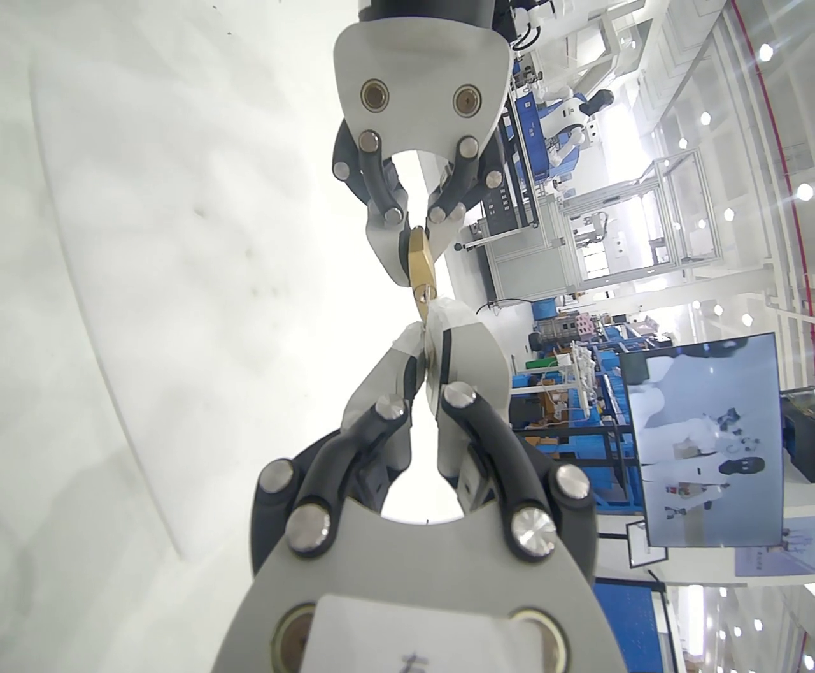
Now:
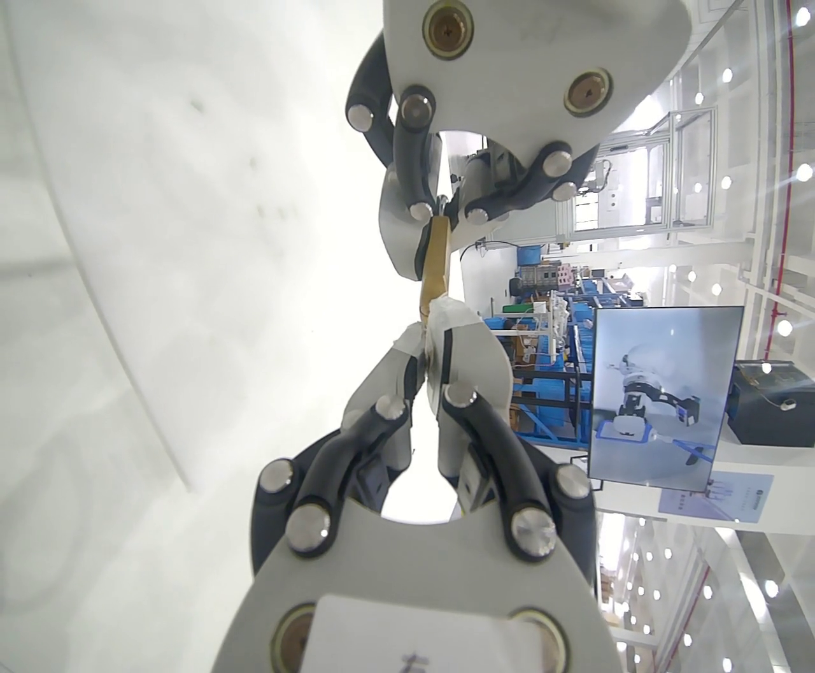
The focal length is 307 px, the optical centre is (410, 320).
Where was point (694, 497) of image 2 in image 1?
[772, 552]
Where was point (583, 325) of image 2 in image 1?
[613, 374]
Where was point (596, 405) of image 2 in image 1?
[642, 460]
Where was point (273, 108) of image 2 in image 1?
[262, 209]
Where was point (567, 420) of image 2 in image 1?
[614, 480]
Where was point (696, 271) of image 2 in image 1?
[721, 304]
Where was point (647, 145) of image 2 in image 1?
[639, 193]
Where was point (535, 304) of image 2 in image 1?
[558, 357]
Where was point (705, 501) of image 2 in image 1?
[785, 555]
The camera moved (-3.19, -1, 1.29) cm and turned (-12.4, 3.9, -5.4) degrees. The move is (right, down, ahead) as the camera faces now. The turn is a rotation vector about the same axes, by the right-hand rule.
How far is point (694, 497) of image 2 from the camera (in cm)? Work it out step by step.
Match in image 1: (772, 552)
Lens distortion: too large to triangulate
Estimated depth ≈ 200.2 cm
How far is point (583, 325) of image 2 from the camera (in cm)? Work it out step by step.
Match in image 1: (613, 374)
Lens distortion: small
Without the rotation = (613, 374) rotated by (12.4, -3.9, 5.4) degrees = (578, 323)
Parallax in x = 578 - 583 = -5 px, too small to triangulate
Estimated depth ≈ 361.9 cm
